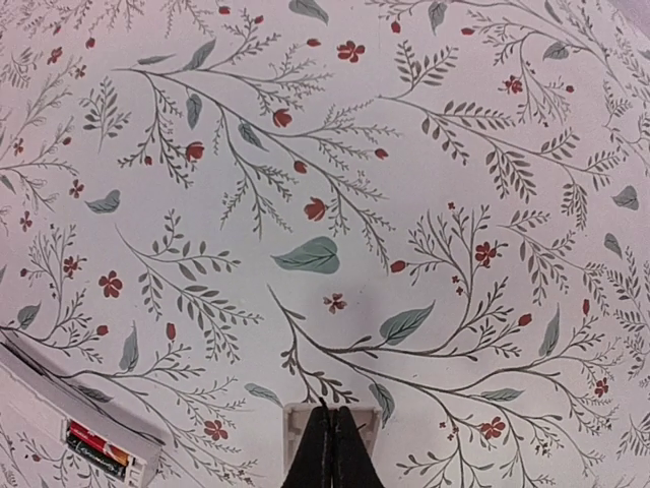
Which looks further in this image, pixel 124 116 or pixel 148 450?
pixel 124 116

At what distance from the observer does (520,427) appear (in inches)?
6.71

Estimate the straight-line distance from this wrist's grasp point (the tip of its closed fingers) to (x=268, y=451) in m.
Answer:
0.107

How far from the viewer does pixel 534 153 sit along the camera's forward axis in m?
0.183

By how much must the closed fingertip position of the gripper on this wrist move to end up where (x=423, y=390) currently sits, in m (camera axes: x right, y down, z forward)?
(0.051, 0.029, 0.080)

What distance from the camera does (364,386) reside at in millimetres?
173

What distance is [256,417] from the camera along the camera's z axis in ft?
0.564

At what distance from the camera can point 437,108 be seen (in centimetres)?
18.5

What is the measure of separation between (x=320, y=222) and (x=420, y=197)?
56 mm

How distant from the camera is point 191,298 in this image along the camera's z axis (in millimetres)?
177

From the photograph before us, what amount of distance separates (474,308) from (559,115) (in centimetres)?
14.2

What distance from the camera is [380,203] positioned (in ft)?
0.593

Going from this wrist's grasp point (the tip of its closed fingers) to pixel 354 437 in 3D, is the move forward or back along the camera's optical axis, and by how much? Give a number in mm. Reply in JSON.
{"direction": "back", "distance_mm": 20}

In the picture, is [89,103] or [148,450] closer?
[148,450]

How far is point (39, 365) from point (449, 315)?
270mm

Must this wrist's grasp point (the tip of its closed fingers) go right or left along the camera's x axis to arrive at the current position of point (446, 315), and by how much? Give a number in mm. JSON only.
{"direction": "right", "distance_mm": 63}

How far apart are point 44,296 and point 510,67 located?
0.346 metres

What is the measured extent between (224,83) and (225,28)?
1.74 inches

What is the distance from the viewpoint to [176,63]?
188 millimetres

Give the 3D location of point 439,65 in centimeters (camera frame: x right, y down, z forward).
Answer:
(6.9, -10.8, 18.7)

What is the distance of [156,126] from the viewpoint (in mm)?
184

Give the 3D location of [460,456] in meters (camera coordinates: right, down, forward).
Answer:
(0.080, 0.129, 0.169)

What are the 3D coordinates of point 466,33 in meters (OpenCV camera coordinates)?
(0.093, -0.139, 0.190)

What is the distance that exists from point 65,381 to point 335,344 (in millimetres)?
183
